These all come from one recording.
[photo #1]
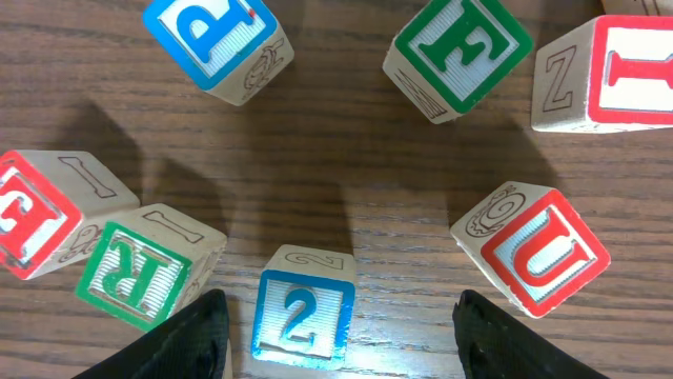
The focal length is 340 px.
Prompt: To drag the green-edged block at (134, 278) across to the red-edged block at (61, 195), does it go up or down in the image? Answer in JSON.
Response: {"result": "up"}

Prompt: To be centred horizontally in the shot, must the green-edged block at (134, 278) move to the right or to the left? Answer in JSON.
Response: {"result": "right"}

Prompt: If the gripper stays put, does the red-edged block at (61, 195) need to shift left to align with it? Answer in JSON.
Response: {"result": false}

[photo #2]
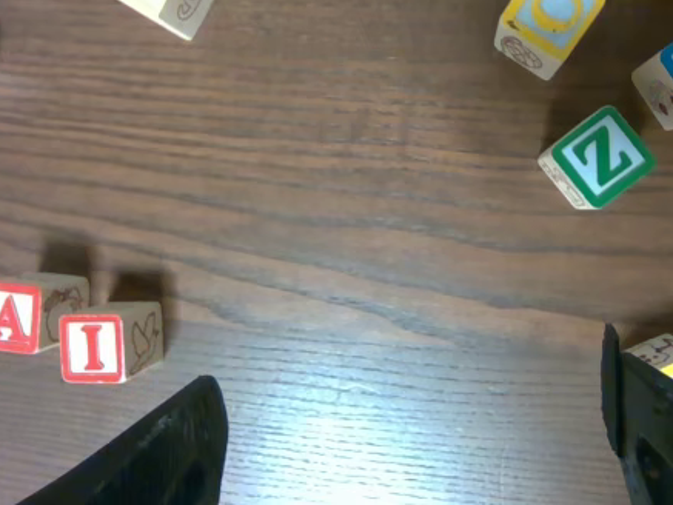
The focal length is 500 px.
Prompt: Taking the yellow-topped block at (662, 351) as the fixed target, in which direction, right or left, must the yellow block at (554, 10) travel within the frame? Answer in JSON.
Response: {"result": "right"}

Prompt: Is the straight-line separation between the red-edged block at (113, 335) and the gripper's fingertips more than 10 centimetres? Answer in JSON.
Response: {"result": true}

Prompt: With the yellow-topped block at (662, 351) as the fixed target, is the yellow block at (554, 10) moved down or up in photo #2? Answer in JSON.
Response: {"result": "down"}

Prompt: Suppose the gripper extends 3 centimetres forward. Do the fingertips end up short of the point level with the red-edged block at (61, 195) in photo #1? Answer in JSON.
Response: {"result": false}

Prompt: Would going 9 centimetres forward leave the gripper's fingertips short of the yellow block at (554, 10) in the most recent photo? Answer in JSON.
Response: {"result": true}

